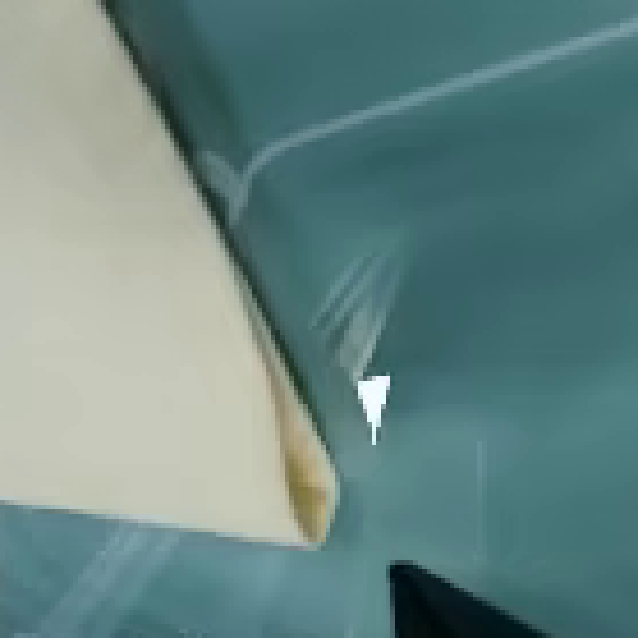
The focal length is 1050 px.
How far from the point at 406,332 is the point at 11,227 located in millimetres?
77

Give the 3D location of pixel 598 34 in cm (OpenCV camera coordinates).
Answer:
(3.7, -3.8, 14.9)

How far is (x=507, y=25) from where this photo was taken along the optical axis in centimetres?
15.3

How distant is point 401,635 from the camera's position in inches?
7.43

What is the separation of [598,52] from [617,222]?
2.6 centimetres

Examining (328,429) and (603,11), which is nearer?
(603,11)

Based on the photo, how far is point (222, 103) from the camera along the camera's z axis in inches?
6.96

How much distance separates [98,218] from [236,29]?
1.70 inches

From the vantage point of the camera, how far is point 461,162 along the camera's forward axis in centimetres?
16.7

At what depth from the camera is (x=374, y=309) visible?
191mm

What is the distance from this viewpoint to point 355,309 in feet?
0.63

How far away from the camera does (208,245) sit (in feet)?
0.60

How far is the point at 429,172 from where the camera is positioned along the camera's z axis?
0.17m

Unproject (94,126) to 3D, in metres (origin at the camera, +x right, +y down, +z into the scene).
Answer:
(-0.038, -0.033, 0.177)

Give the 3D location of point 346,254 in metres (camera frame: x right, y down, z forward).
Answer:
(0.005, -0.011, 0.186)

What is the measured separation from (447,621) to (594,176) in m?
0.07

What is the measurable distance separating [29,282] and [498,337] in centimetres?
9.1

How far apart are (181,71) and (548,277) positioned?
0.07 metres

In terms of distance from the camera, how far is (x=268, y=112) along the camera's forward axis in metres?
0.17
